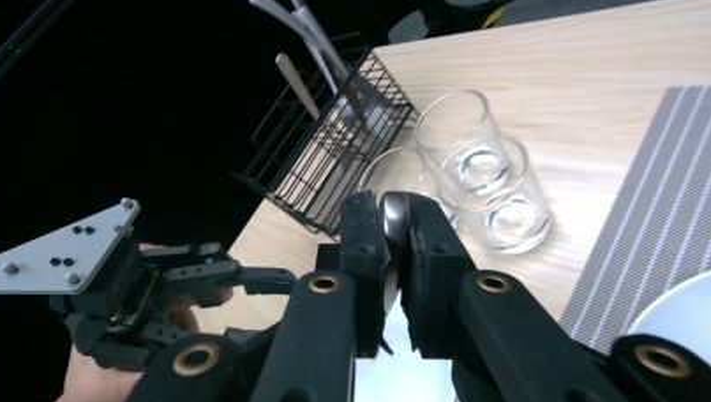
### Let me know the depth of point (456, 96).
14.6in.

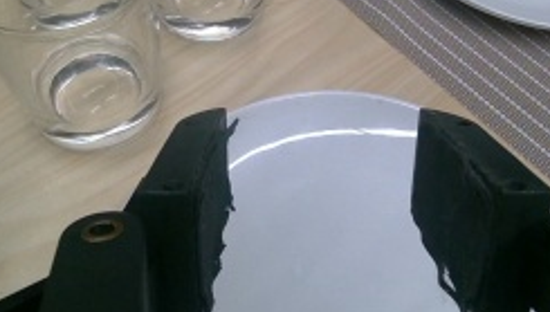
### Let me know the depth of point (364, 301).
8.0in.

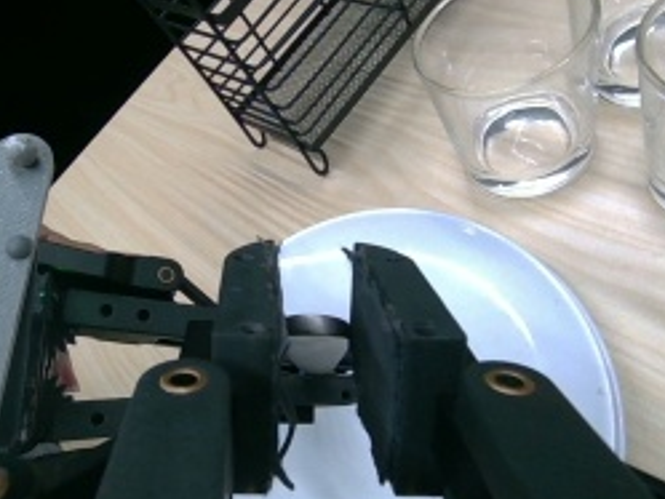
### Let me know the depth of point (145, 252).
15.6in.

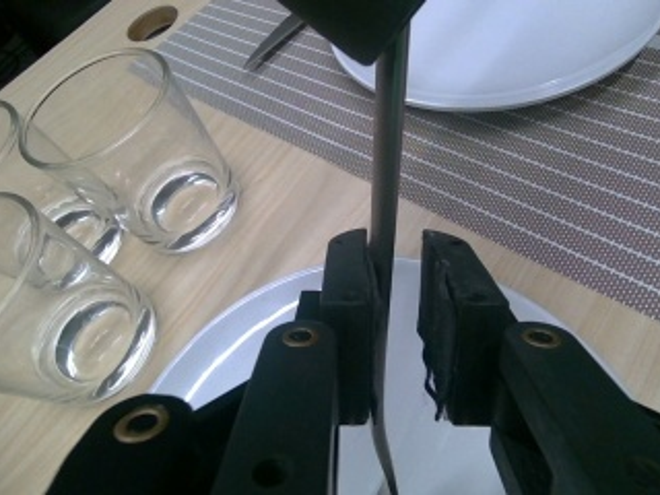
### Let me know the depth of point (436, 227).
8.7in.

